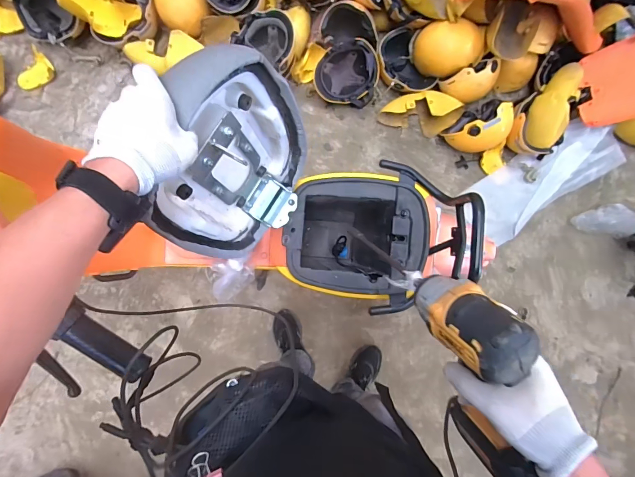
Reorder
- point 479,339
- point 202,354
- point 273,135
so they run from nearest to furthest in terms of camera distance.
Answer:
point 479,339 < point 273,135 < point 202,354

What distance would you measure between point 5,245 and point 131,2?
5.059 feet

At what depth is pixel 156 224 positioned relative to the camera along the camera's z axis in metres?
0.417

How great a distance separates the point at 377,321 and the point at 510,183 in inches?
32.53

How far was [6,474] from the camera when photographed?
119.4 centimetres

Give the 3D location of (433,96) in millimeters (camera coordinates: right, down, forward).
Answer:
(459, -562, 1352)

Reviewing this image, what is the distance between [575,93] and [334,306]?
125.5 cm

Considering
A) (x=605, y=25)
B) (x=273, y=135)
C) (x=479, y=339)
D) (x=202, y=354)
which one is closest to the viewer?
(x=479, y=339)

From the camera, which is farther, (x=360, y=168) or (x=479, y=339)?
(x=360, y=168)

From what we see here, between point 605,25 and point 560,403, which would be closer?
point 560,403

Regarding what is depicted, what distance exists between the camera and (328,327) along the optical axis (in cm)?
133.0

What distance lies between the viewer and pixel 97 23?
4.212 feet

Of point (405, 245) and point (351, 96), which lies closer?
point (405, 245)

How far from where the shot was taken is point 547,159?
1.479 m

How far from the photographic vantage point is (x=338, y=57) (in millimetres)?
1419

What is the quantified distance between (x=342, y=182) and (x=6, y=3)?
66.06 inches

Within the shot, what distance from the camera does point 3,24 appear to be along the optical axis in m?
1.415

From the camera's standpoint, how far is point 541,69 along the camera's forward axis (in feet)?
4.791

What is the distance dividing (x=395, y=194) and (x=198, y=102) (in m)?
0.492

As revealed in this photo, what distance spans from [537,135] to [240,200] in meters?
1.339

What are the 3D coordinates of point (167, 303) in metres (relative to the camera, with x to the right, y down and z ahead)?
(-0.569, 0.247, 1.305)

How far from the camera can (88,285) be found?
1.280 meters

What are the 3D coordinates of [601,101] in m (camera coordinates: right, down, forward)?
(1.194, -0.577, 1.439)
